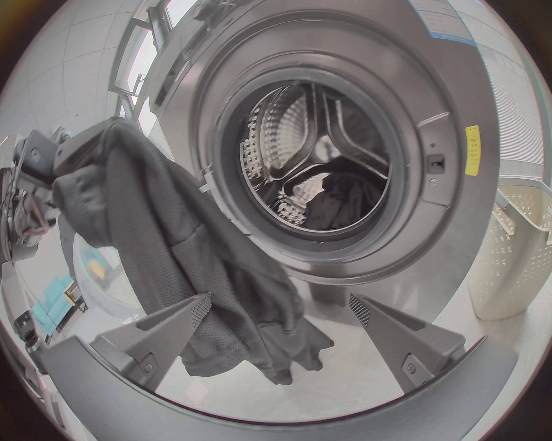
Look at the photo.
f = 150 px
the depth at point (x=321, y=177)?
Around 47.1 cm.
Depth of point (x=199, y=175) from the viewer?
Its depth is about 31.7 cm.
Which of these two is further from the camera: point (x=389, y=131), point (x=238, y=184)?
Point (x=238, y=184) is deeper.
